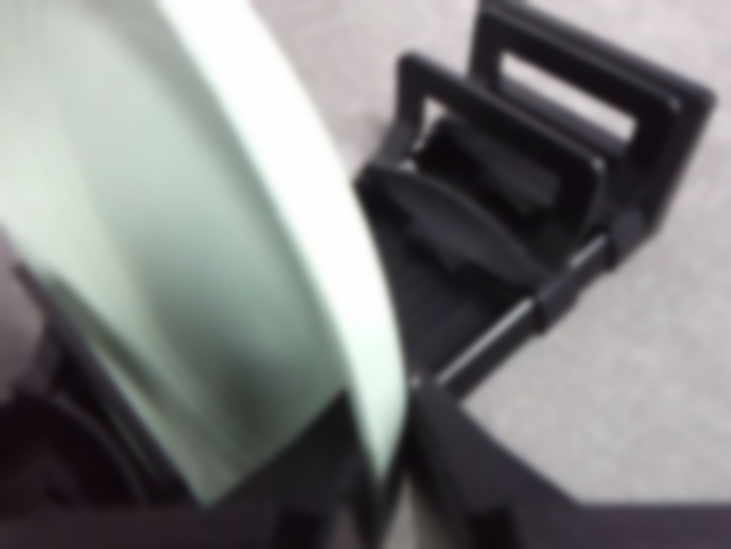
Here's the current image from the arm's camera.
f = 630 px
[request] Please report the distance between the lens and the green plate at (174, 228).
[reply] 15.3 cm
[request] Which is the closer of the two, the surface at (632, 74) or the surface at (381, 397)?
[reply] the surface at (381, 397)
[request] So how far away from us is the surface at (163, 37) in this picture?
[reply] 11.9 cm
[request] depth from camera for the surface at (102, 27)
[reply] 13.4 cm
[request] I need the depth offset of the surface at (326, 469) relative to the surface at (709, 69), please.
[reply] -29.5 cm
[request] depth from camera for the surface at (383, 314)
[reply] 9.3 cm
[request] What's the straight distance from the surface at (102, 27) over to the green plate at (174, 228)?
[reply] 4.6 cm
